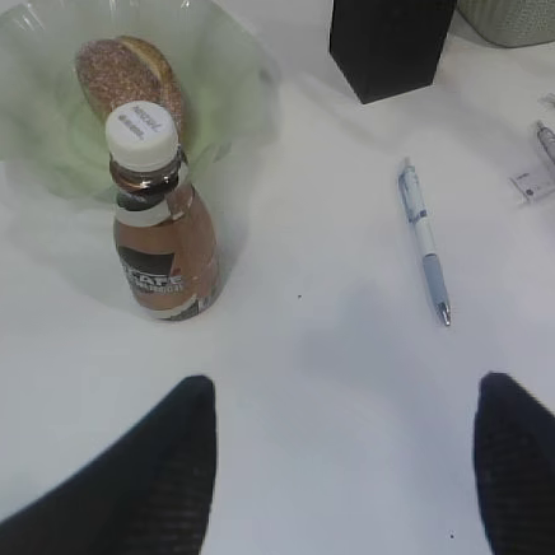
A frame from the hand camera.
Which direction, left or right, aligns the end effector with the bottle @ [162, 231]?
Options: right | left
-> left
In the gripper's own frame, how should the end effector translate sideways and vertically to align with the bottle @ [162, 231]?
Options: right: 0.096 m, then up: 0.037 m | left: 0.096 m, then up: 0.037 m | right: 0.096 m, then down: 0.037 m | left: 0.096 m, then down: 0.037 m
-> left: 0.096 m, then down: 0.037 m
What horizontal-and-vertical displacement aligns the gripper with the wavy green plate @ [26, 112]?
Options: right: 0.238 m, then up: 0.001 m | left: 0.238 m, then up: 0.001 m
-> left: 0.238 m, then up: 0.001 m
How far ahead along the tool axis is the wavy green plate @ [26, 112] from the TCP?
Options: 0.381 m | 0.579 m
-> 0.381 m
